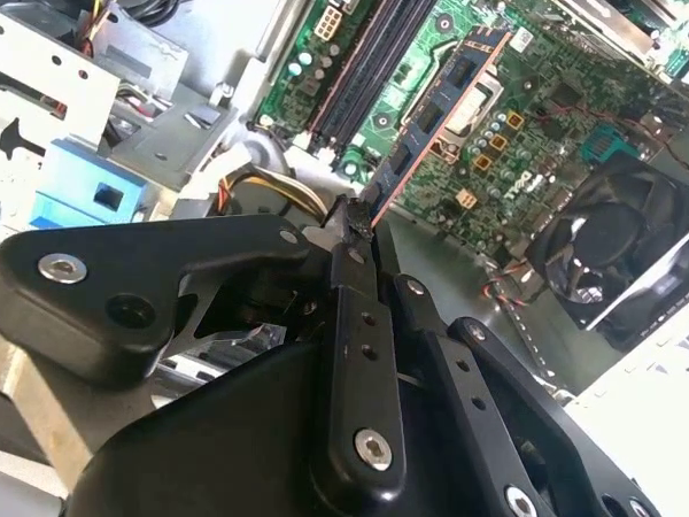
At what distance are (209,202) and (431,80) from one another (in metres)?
0.176

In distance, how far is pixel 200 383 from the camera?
0.251 metres

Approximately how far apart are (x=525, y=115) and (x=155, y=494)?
347 millimetres

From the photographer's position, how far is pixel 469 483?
0.221ft

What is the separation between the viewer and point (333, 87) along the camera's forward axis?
0.994ft

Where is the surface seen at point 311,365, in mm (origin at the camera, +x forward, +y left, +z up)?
(83, 6, -20)

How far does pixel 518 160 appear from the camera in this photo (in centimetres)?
35.1

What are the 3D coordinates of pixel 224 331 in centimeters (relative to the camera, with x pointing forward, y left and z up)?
(10.2, 2.7, -1.6)

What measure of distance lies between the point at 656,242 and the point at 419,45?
0.191m

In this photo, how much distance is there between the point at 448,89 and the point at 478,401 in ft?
0.338

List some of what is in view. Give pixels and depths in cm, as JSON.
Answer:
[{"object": "black fan", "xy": [619, 240], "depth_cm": 26.5}, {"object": "ram", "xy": [442, 114], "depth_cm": 14.4}, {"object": "green motherboard", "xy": [549, 114], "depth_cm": 33.3}]

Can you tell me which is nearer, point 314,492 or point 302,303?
point 314,492

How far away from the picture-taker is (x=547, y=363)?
295 mm

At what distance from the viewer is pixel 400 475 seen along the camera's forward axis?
62 mm

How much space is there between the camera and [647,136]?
31.0cm

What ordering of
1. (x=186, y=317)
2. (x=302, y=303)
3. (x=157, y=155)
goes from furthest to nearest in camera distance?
(x=157, y=155)
(x=302, y=303)
(x=186, y=317)

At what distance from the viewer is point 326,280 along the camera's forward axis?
0.363ft

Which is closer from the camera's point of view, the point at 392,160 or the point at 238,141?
the point at 392,160
